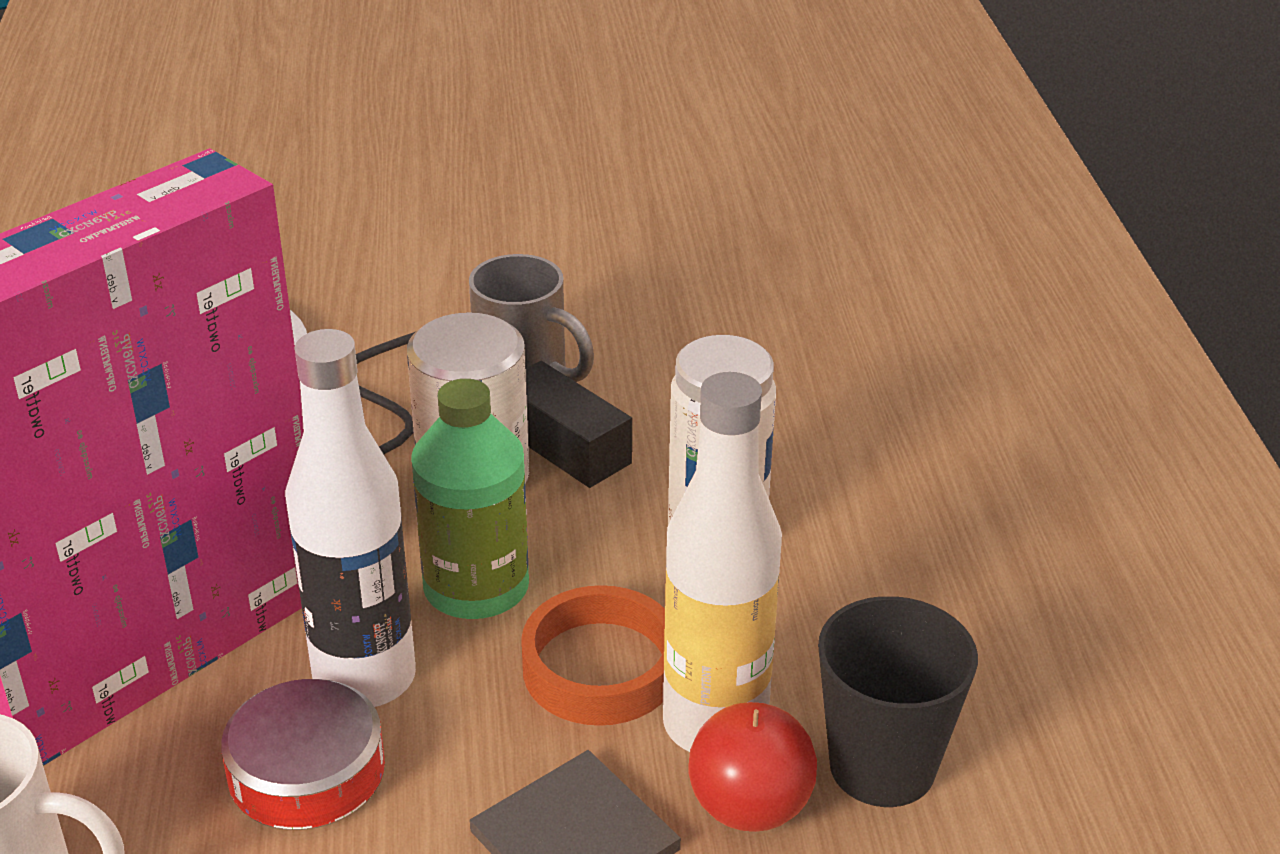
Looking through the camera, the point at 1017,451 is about 1203 millimeters away.
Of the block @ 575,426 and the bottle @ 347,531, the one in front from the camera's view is the bottle.
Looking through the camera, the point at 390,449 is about 1194 millimeters away.
